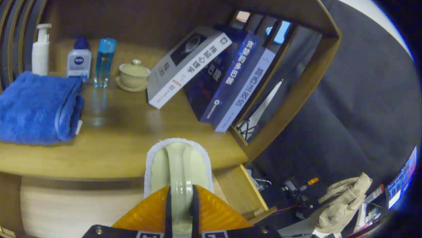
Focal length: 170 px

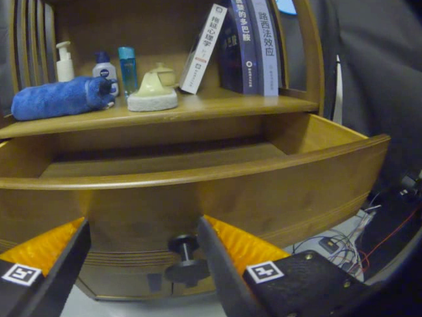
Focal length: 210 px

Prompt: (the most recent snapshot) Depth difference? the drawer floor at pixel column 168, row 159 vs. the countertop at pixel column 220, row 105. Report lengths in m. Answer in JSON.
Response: {"result_m": 0.105}

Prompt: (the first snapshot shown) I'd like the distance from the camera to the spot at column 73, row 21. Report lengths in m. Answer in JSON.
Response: {"result_m": 0.235}

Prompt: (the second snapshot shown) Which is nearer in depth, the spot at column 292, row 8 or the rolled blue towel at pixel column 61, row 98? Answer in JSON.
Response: {"result": "rolled blue towel at pixel column 61, row 98"}

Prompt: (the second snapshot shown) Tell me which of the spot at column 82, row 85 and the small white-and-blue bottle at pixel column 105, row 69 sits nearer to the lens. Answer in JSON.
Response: {"result": "spot at column 82, row 85"}

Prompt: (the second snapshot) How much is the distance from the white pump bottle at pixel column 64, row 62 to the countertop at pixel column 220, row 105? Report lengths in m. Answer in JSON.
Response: {"result_m": 0.407}

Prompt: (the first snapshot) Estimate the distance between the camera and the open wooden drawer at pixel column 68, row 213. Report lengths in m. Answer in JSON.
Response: {"result_m": 0.172}

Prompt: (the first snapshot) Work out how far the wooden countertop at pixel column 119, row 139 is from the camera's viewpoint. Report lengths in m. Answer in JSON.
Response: {"result_m": 0.260}

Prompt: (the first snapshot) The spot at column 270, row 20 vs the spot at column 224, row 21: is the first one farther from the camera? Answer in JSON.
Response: {"result": false}

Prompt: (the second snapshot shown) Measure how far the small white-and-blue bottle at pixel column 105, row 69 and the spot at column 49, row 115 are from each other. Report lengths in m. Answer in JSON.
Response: {"result_m": 0.256}

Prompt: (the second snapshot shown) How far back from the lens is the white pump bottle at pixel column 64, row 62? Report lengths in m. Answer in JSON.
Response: {"result_m": 0.379}

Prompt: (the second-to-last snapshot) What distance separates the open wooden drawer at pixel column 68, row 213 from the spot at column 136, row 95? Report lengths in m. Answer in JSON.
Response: {"result_m": 0.356}

